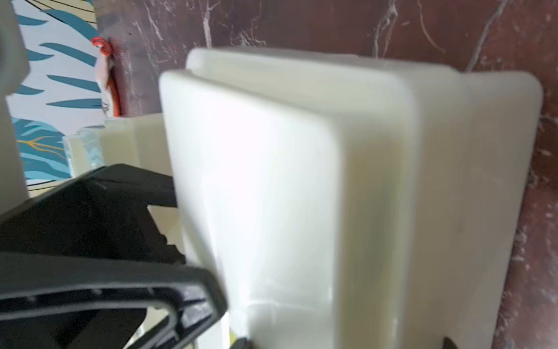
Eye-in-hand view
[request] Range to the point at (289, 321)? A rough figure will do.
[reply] It's about 8 cm away.
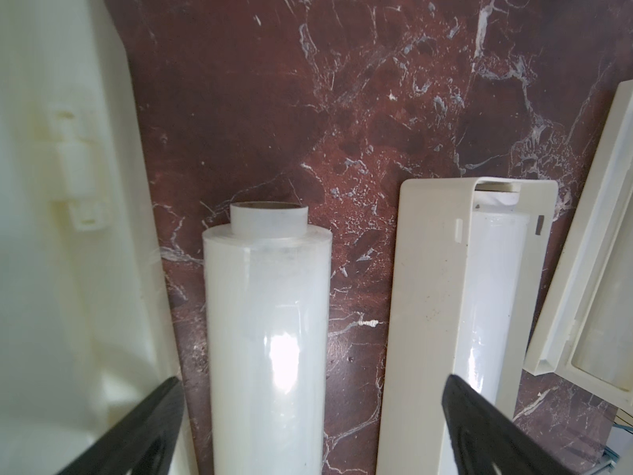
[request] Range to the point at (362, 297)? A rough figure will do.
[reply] It's about 22 cm away.
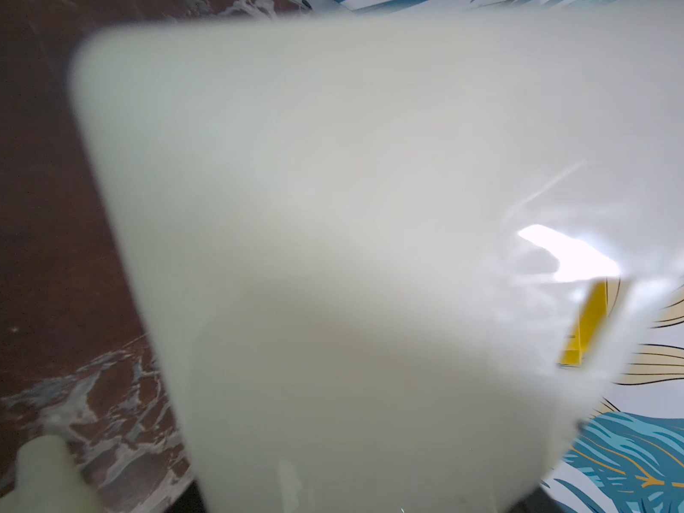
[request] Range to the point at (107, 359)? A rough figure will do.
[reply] It's about 14 cm away.
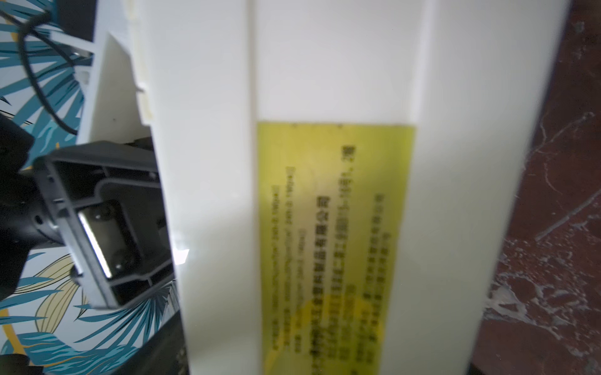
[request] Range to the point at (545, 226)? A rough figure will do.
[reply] It's about 16 cm away.
